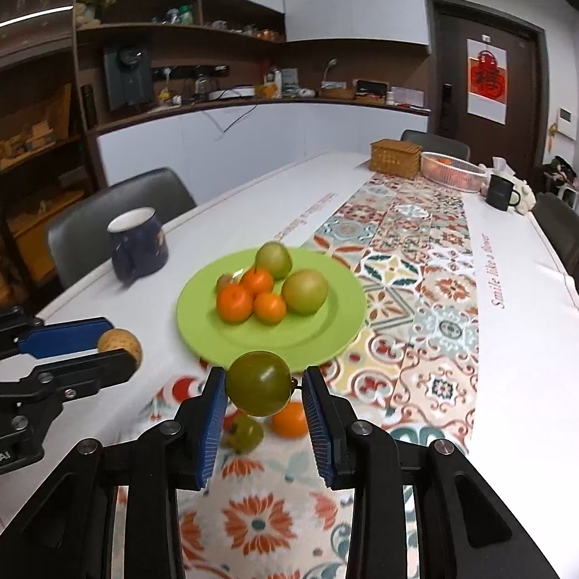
closest between the patterned tile runner located at 266,517 and the green fruit located at 259,385: The green fruit.
the green plate located at 305,342 depth: 28.6 centimeters.
range to the dark blue mug located at 139,253: 38.5 centimeters.
